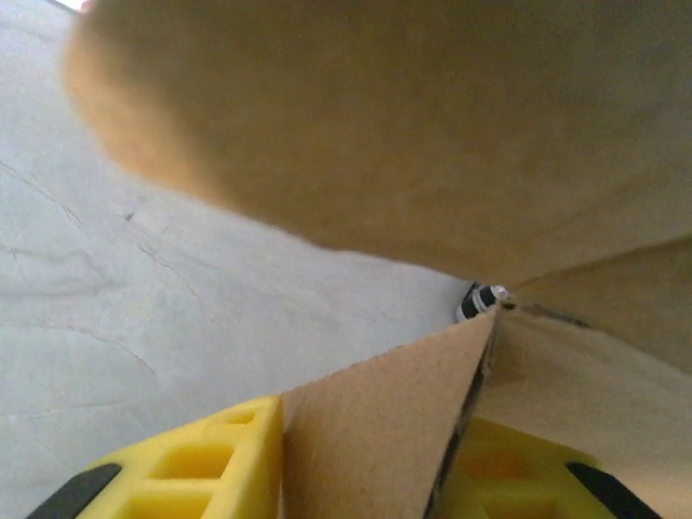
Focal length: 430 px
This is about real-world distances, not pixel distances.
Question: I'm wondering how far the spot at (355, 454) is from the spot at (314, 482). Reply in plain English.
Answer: They're about 1.4 centimetres apart.

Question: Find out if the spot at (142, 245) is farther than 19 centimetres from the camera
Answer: yes

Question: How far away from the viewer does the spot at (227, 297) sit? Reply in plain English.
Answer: I'd say 27.4 centimetres.

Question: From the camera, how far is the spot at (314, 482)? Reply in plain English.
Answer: I'd say 7.2 centimetres.

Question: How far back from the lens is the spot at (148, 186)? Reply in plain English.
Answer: Roughly 29.2 centimetres.

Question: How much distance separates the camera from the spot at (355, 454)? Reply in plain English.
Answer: 6.4 centimetres from the camera.

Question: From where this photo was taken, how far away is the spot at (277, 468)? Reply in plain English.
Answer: About 8.2 centimetres from the camera.

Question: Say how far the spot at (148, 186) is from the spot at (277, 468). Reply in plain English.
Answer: They're about 25.8 centimetres apart.

